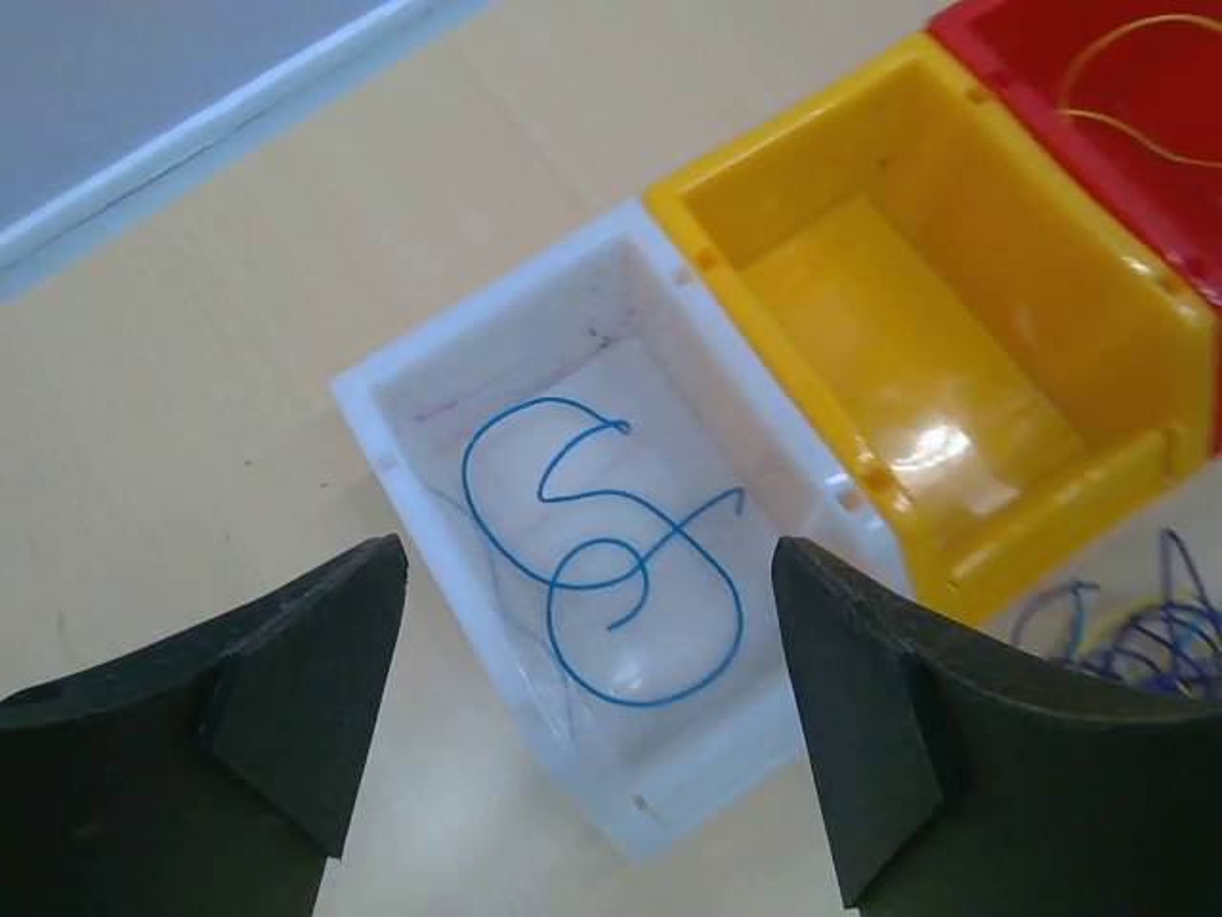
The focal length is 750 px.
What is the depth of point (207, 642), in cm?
9.2
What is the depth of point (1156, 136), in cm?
31.5
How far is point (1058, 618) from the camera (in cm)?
28.0
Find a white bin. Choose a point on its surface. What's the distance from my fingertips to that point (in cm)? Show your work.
Where the fingertips would meet: at (587, 550), depth ≈ 14.9 cm
White bin: at (392, 430), depth ≈ 25.2 cm
Forward = object depth - fingertip depth = 25.2 - 14.9 = 10.3 cm
Right of the fingertips ≈ -7.0 cm
Down from the fingertips ≈ -2.9 cm
Straight-line distance = sqrt(forward^2 + right^2 + down^2) = sqrt(10.3^2 + (-7.0)^2 + (-2.9)^2) = 12.8 cm
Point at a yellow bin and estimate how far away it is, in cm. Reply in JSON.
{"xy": [1070, 488], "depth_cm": 24.5}
